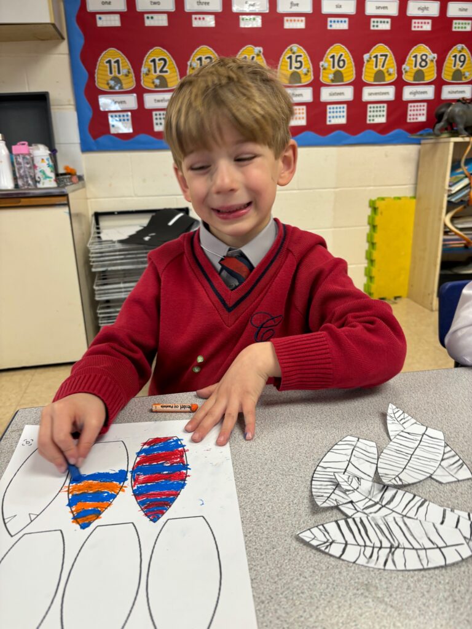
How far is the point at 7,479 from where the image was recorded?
1.55 feet

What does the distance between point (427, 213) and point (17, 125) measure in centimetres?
206

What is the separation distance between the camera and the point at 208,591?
0.33 m

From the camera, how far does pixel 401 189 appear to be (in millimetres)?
2523

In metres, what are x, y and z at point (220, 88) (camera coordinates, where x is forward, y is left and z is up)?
(0.69, 0.02, 0.34)

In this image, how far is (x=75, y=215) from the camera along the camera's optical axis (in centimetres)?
186

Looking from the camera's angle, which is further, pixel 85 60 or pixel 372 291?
pixel 372 291

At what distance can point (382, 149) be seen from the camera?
8.04 feet

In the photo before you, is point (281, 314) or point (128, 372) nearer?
point (128, 372)

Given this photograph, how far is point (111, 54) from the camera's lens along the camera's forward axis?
2082 millimetres

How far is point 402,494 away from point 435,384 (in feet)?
0.82

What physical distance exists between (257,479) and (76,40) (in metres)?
2.24

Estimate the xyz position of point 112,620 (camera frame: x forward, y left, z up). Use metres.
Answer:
(0.31, 0.08, -0.21)

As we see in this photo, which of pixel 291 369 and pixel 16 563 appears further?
pixel 291 369

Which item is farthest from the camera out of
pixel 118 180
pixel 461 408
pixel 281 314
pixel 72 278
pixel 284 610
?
pixel 118 180

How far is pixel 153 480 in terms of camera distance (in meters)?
0.46

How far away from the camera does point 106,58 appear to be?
209 cm

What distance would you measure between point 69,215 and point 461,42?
2170 mm

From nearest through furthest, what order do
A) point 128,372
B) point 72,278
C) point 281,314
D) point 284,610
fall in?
1. point 284,610
2. point 128,372
3. point 281,314
4. point 72,278

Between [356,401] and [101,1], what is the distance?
2184mm

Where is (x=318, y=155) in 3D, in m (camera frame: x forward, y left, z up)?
(2.39, -0.43, 0.83)

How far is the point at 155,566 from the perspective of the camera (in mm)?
356

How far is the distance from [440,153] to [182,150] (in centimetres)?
201
